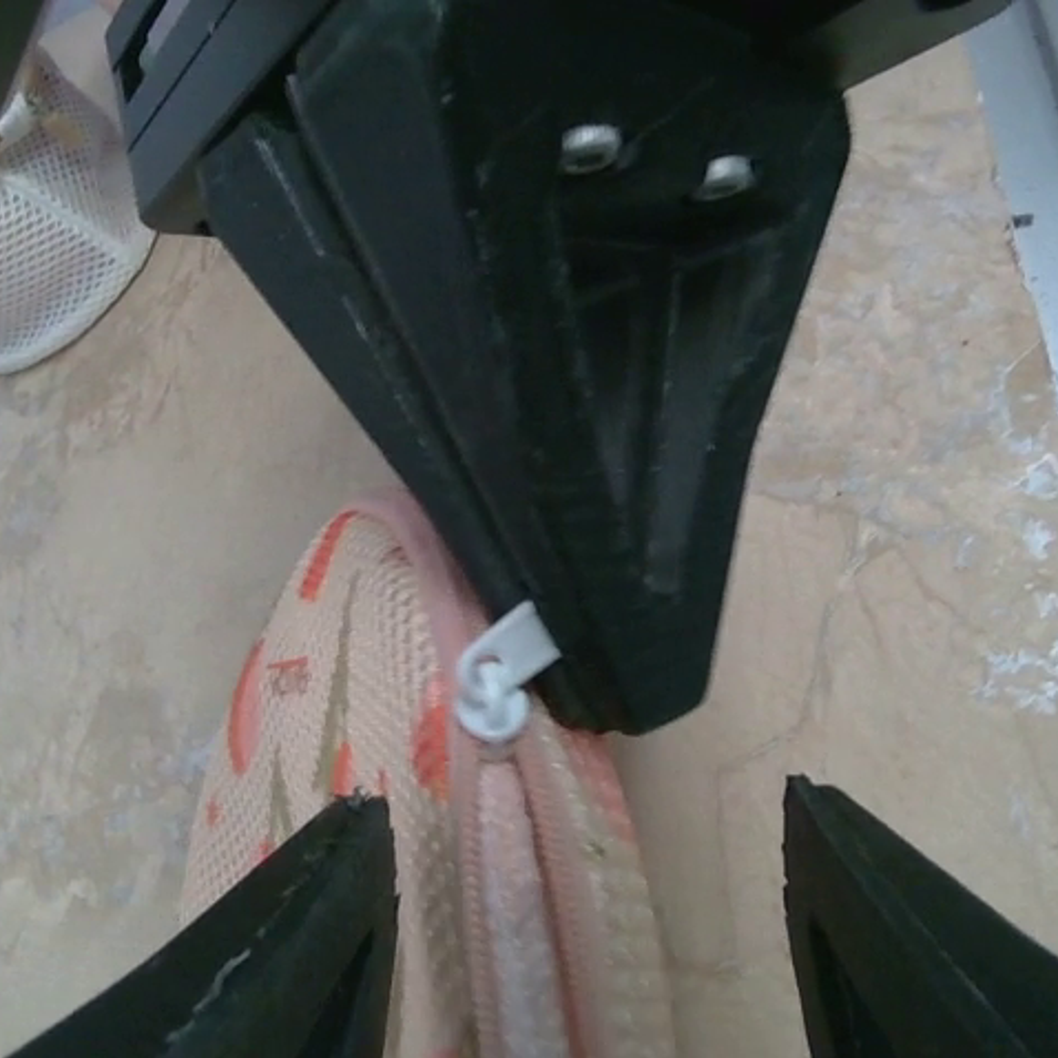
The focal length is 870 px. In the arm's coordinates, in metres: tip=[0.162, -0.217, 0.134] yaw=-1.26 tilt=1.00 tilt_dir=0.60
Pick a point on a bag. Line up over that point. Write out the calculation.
Bag: at (561, 875)
Where the gripper would land: (583, 840)
Error right in the picture ≈ -0.001 m
Error up in the picture ≈ -0.005 m
Picture right, in the arm's axes = (cos(yaw), sin(yaw)) = (cos(-1.26), sin(-1.26)) = (0.306, -0.952)
Picture up, in the arm's axes = (-sin(yaw), cos(yaw)) = (0.952, 0.306)
Move = error right * picture right + error up * picture up = -0.001 * (0.306, -0.952) + (-0.005) * (0.952, 0.306) = (-0.005, -0.001) m
New position = tip + move = (0.162, -0.217) + (-0.005, -0.001) = (0.157, -0.218) m
Length of the move = sqrt((-0.005)^2 + (-0.001)^2) = 0.005 m
Already lined up (within 0.02 m)? 0.005 < 0.02, so yes
